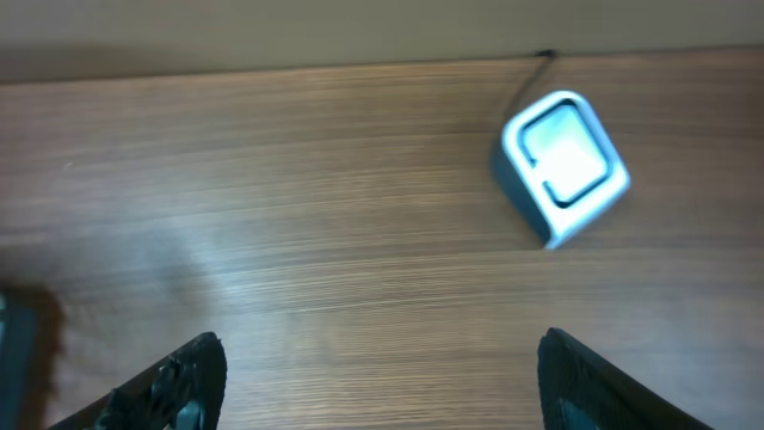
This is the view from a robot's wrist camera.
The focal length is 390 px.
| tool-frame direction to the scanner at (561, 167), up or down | down |
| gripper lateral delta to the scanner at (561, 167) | 6.2 inches to the right |
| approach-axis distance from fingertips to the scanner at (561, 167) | 9.9 inches |
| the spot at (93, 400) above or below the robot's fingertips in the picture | below |
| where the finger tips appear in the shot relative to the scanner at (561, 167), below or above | below |
